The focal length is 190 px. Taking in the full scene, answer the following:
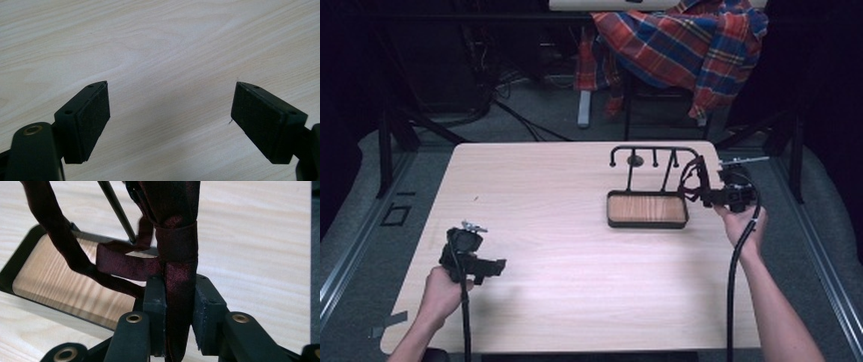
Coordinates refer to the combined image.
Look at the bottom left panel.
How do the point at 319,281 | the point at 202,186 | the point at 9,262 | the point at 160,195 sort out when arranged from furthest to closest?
the point at 319,281
the point at 202,186
the point at 9,262
the point at 160,195

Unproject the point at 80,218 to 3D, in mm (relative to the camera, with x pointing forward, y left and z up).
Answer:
(286, 118, 80)

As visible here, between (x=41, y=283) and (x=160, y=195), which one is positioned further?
(x=41, y=283)

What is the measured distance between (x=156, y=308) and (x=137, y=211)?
0.744 ft

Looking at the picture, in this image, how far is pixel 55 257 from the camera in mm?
252

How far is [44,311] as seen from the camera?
22.9cm

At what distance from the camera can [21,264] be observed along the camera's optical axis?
0.814ft

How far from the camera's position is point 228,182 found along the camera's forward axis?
0.908ft

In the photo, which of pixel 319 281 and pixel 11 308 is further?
pixel 319 281

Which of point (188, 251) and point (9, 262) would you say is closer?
point (188, 251)

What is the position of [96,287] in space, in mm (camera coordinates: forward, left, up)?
(225, 75, -19)

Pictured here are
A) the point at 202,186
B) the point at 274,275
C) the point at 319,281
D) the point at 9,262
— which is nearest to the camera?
the point at 274,275

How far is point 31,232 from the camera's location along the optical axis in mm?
254

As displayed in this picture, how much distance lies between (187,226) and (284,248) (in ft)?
0.65

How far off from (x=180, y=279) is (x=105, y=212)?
0.23m

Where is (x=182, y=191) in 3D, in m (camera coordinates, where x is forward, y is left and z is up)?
(0.070, -0.008, 0.029)

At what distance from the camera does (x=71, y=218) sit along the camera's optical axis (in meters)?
0.29

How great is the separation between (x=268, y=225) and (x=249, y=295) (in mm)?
99

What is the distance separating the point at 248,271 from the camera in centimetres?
21.6

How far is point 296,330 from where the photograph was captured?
7.24 inches

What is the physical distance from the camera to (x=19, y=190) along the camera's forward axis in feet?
1.10

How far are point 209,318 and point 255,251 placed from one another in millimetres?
180

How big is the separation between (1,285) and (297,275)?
1.113 ft
